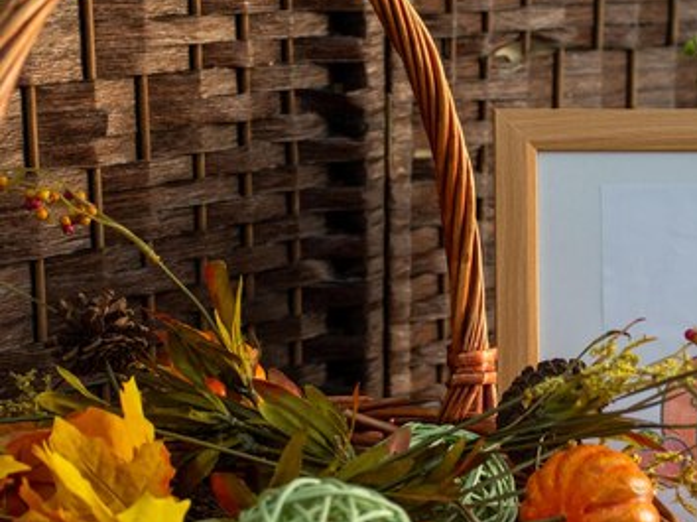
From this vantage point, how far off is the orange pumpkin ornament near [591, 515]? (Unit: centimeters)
100.1
